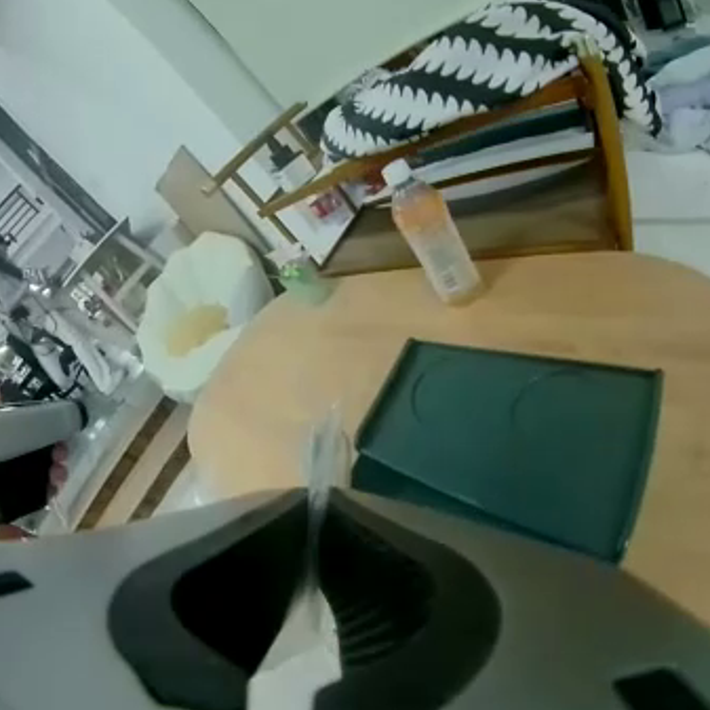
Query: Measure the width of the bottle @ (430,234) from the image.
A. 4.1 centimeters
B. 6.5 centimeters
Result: B
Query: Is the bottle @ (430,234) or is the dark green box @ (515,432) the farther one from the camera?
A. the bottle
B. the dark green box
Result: A
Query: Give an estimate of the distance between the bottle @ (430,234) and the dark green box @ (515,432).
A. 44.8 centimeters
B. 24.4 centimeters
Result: B
